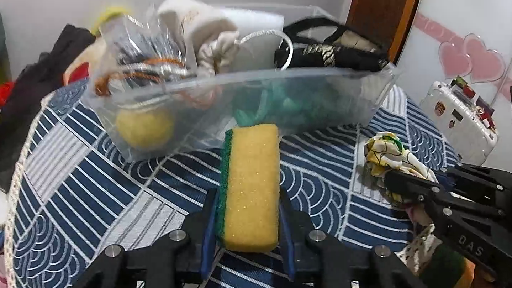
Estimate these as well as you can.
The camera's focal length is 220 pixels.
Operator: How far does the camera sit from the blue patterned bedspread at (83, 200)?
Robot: 13 centimeters.
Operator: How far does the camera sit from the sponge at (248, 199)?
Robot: 10 centimeters.
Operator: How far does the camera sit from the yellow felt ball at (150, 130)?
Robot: 14 centimeters.
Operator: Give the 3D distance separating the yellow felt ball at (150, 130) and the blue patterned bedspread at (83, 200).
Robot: 8 centimeters.
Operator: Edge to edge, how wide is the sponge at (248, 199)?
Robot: 3 centimeters.
